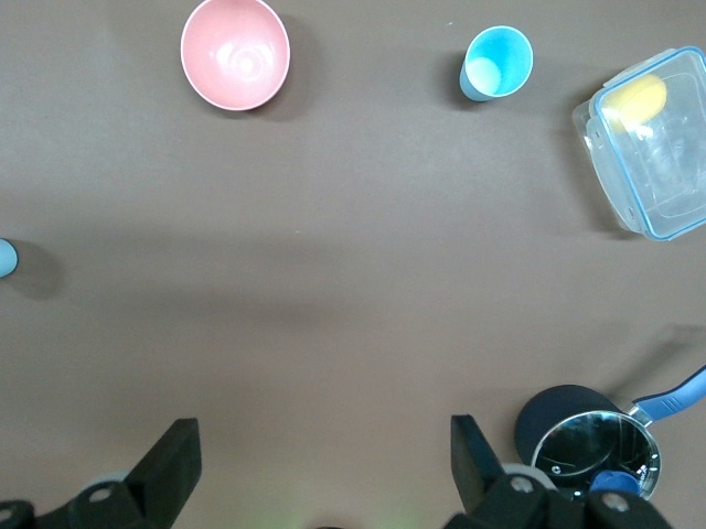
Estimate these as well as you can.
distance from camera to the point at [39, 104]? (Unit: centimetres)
Roughly 58.3 cm
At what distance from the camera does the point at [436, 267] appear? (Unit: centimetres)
Roughly 61.1 cm
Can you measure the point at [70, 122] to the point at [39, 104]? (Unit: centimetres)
Roughly 4.7 cm
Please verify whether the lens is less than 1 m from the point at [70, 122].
Yes
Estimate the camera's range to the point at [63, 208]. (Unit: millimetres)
Roughly 610 mm
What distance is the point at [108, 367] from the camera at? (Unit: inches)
Roughly 25.9 in
